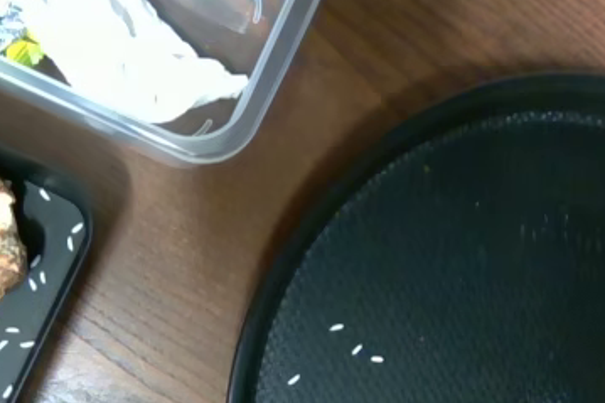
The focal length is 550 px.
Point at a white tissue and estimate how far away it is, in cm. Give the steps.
Location: (128, 64)
Edge pixels: (84, 95), (154, 9)
Apparent span = sqrt((154 - 84)**2 + (95 - 9)**2) = 111 px
Real span ~ 5.2 cm
Distance = focal length * real span / apparent span = 550 * 5.2 / 111 = 25.8 cm
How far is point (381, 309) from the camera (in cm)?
28.1
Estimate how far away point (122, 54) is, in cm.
24.3
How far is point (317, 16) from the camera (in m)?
0.282
